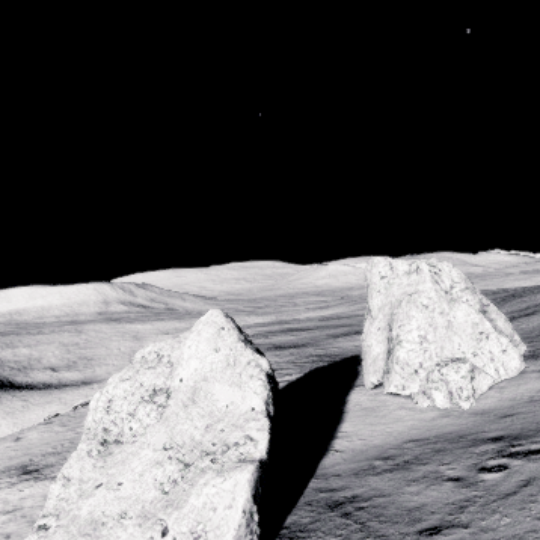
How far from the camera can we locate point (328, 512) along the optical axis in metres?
13.4

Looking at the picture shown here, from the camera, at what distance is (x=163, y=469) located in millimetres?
13231

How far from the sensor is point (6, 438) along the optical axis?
140 ft

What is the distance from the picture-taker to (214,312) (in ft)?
54.6

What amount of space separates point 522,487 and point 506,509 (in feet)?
2.81

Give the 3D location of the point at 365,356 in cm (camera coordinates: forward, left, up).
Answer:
(2368, -477, -409)

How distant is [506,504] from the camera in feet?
34.6

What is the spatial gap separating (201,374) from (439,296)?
33.6ft

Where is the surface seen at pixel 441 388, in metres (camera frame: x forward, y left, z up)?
(18.23, -6.52, -4.39)

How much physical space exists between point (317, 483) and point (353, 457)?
1810mm

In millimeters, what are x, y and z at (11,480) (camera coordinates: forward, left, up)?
(31556, 13884, -11294)

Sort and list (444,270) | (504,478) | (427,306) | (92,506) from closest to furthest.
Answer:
1. (504,478)
2. (92,506)
3. (427,306)
4. (444,270)

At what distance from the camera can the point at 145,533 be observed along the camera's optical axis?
1188 cm

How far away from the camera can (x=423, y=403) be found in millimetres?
19216

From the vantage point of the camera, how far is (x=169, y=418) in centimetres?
1464

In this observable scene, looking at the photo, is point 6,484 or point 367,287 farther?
point 6,484

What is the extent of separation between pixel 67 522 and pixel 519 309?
137 ft

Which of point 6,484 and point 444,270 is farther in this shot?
point 6,484

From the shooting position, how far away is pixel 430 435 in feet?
54.2

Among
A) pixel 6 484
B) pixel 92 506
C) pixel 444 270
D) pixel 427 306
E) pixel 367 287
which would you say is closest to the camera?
pixel 92 506

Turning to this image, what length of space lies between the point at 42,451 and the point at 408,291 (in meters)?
26.7

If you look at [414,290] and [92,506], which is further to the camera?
[414,290]

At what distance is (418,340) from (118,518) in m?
11.7
